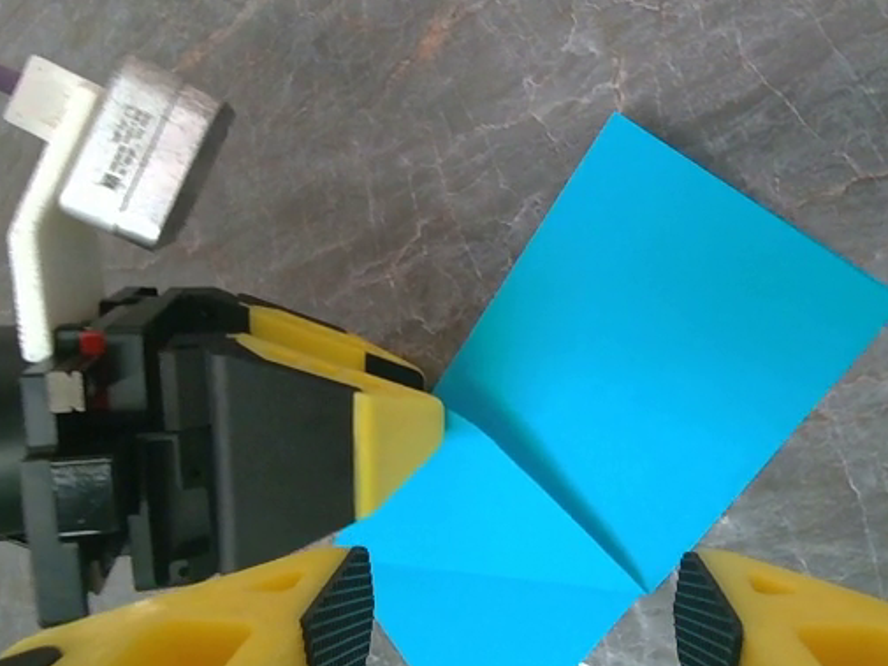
<question>How far is the sheet at [656, 345] from where the fingertips are?</question>
<answer>About 11.6 centimetres.</answer>
